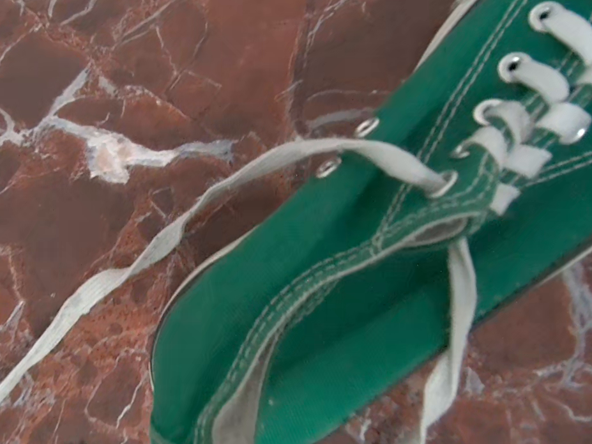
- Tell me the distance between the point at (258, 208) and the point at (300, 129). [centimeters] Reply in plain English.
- About 4 cm.
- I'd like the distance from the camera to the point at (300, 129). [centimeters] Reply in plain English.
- Looks like 19 cm.
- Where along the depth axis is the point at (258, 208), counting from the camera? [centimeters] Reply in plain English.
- 18 cm.
